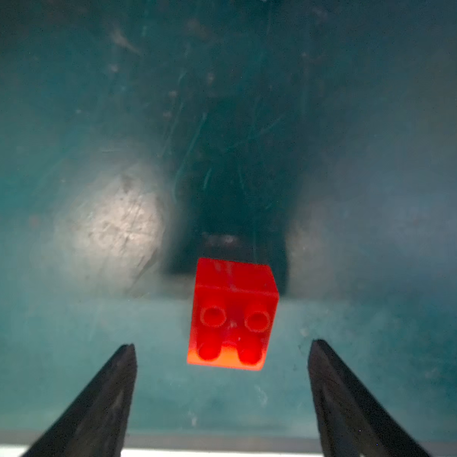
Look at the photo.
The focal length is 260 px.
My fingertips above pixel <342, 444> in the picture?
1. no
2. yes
2
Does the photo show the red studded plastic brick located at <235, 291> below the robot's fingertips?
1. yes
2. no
2
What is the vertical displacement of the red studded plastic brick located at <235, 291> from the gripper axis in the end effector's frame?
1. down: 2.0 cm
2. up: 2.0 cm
2
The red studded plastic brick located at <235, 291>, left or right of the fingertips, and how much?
right: 1.0 cm
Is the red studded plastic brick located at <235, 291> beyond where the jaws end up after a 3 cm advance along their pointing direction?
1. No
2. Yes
1
